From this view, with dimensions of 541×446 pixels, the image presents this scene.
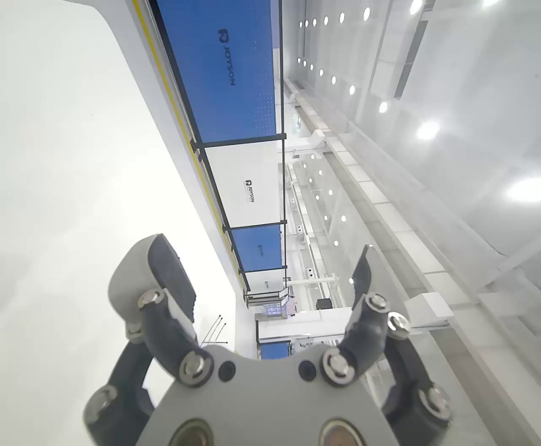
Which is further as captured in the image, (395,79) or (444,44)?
(395,79)

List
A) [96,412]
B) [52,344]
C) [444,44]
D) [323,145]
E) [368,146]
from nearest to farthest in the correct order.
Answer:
[96,412] < [52,344] < [444,44] < [368,146] < [323,145]

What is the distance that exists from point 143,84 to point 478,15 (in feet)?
11.64

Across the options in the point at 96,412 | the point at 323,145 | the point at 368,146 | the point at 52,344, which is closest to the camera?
the point at 96,412

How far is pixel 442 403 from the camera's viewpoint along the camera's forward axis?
5.8cm

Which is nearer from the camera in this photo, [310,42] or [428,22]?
[428,22]

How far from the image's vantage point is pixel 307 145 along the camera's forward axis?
5303 millimetres

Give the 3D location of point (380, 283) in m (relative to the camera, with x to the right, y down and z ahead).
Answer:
(0.055, 0.028, 0.088)

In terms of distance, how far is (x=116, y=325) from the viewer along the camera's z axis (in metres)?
0.25

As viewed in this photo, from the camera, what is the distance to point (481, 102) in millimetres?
2142

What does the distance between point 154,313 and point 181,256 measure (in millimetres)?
405

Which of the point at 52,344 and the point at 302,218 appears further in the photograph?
the point at 302,218

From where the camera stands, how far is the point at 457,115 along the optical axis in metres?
2.39

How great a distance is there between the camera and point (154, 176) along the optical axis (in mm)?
341

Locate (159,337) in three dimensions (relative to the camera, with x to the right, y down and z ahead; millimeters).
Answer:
(-36, 40, 67)

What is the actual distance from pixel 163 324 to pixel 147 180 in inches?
12.40

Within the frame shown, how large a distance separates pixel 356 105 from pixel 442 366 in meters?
4.98

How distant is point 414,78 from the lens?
289.2 cm

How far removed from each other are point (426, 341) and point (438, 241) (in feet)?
4.95

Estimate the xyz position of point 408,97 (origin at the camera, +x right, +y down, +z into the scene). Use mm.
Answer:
(2361, -2015, 3026)

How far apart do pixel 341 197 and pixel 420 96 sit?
2448 millimetres

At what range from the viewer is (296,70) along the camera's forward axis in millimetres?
6859

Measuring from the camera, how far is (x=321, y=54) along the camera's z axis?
5402mm
